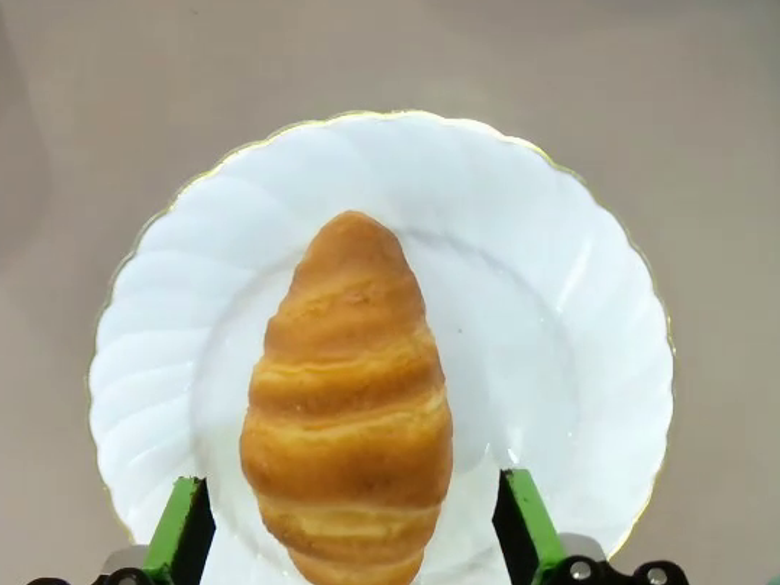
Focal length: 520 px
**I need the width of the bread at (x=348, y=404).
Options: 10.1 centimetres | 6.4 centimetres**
6.4 centimetres

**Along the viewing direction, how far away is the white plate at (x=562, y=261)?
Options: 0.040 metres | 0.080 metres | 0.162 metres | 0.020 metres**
0.162 metres

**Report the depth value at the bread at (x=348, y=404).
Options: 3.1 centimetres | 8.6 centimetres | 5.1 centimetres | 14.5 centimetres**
14.5 centimetres

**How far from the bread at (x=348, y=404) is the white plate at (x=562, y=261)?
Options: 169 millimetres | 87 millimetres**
87 millimetres

